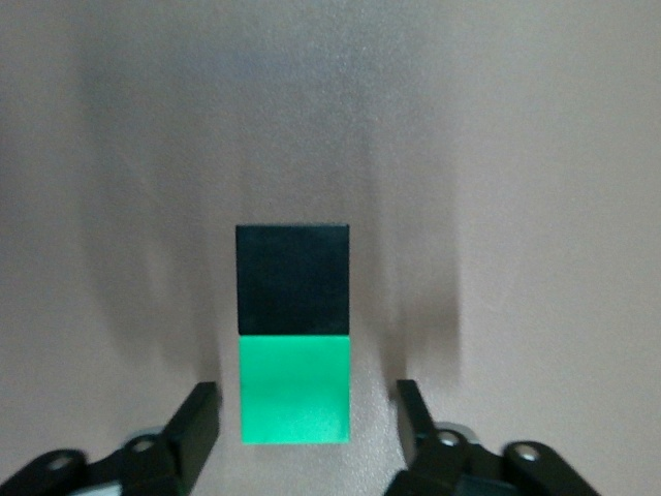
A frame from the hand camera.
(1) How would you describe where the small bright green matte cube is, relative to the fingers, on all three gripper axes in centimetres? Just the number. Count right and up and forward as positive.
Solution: -0.1, +2.5, -3.8
